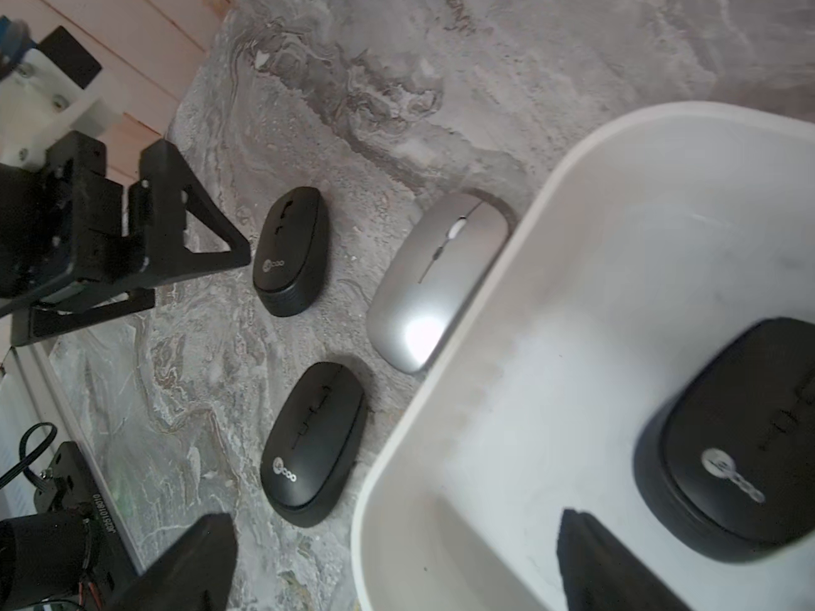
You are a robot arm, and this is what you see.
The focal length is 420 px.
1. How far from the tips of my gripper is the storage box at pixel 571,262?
7.1 inches
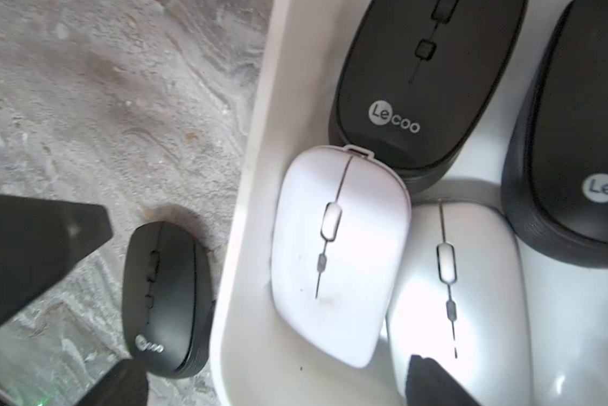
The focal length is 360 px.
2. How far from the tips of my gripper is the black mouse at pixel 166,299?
5.5 inches
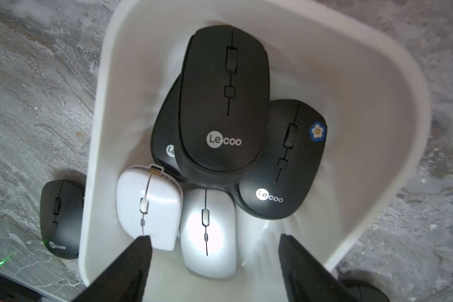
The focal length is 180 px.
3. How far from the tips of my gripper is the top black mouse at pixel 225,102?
2.9 inches
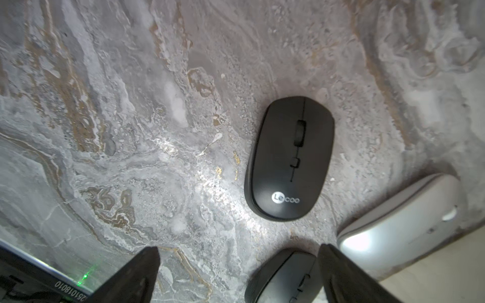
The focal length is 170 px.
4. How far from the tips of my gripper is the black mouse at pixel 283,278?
4.1 inches
